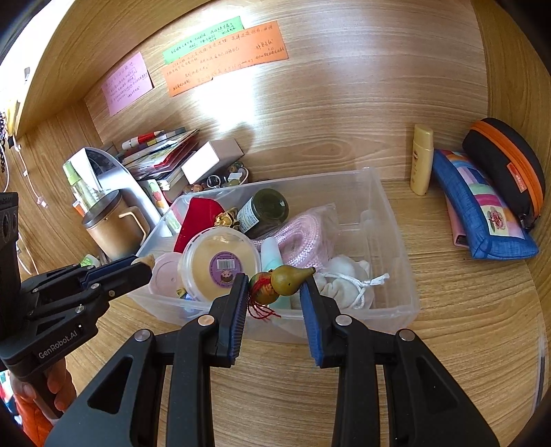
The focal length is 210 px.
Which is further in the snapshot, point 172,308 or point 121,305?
point 121,305

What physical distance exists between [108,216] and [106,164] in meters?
0.084

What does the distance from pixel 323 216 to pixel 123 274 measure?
0.172m

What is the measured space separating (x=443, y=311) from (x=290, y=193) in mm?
211

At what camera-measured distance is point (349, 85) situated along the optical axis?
23.2 centimetres

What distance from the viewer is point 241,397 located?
0.461 ft

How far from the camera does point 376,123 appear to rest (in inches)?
10.17

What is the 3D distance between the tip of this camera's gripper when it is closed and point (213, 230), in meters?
0.068

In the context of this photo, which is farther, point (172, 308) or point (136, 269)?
point (172, 308)

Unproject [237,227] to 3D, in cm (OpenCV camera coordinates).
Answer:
(-3.7, -0.2, 23.2)

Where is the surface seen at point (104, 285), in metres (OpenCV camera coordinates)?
(-0.119, 0.040, 0.112)

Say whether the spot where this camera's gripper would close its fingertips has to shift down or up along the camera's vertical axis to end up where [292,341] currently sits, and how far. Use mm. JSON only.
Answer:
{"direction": "down", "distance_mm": 63}

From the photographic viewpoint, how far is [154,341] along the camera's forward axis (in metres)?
0.066

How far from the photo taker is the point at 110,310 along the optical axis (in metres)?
0.248

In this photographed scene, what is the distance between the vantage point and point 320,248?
0.538 ft

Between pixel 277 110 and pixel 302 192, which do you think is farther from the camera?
pixel 277 110

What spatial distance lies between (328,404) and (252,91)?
382 millimetres

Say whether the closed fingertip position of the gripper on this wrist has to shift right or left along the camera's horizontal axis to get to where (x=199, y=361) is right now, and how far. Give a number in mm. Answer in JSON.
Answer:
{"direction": "left", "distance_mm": 25}

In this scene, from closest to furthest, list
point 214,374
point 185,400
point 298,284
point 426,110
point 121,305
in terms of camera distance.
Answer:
point 185,400, point 298,284, point 214,374, point 426,110, point 121,305

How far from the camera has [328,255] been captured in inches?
6.45

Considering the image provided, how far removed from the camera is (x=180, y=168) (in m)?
0.308

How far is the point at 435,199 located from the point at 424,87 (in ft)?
0.556

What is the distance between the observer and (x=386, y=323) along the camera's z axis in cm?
10.6

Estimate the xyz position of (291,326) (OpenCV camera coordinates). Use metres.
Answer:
(0.014, 0.067, 0.135)

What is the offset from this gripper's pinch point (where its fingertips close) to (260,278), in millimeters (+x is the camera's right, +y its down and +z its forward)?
(-7, -9, -13)

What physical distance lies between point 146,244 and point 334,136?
0.297 metres

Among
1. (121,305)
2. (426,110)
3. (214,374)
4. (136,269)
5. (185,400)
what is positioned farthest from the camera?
(121,305)
